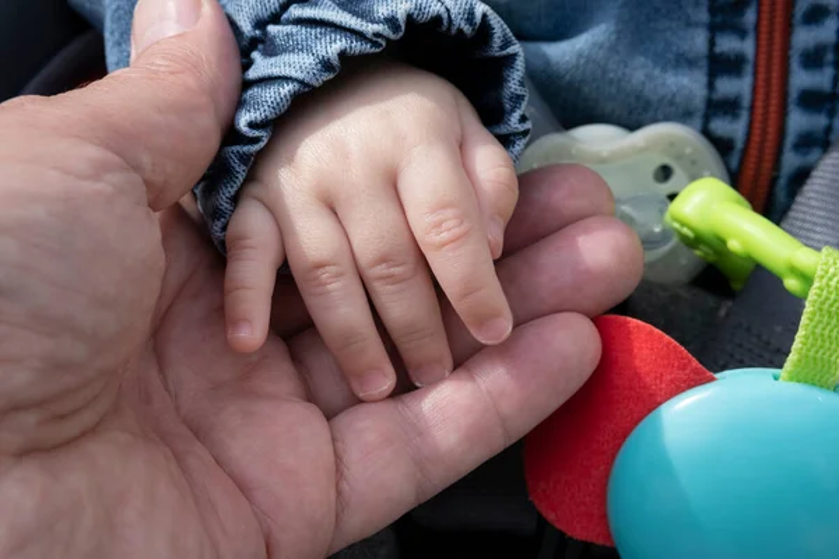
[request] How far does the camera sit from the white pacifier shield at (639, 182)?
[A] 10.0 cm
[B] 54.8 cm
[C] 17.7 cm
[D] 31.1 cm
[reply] D
